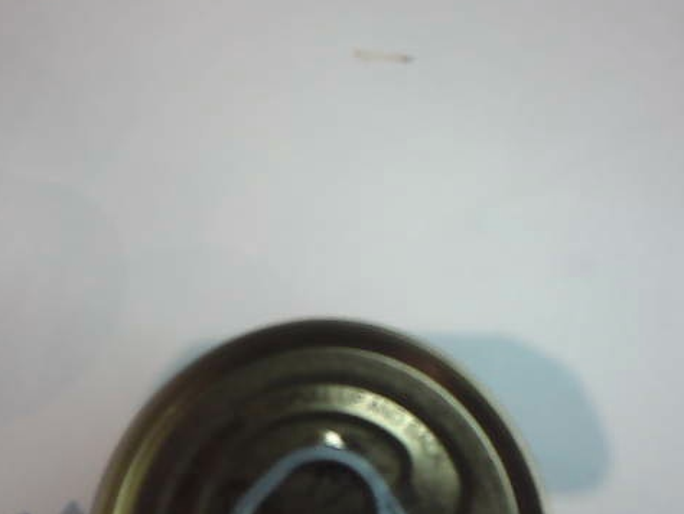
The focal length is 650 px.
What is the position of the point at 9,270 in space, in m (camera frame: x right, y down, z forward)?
(-0.071, 0.003, 0.142)

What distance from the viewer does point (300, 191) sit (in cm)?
14.2

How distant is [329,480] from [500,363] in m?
0.051

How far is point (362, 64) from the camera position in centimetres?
15.5

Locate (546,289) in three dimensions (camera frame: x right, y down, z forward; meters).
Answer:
(0.039, 0.006, 0.126)

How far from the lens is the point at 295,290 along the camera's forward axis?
0.132 metres

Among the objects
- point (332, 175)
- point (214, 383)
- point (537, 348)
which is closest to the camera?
point (214, 383)

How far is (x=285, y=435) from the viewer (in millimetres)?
84

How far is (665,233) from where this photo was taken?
128 mm

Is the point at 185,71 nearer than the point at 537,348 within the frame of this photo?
No

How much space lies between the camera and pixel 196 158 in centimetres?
14.9

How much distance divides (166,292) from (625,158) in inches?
3.87

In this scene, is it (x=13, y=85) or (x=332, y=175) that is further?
(x=13, y=85)

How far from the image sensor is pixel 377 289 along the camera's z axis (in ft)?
0.427

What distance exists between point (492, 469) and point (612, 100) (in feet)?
0.313

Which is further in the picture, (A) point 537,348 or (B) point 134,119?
(B) point 134,119

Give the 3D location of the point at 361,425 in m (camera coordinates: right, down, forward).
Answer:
(0.002, 0.021, 0.083)

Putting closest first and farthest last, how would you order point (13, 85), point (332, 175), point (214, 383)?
point (214, 383) < point (332, 175) < point (13, 85)

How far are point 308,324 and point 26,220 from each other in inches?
3.51

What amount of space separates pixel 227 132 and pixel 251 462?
88 mm

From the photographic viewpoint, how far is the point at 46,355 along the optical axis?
0.435 feet

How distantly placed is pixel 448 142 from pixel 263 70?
0.048 m

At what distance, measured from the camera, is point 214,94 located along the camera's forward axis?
0.156m
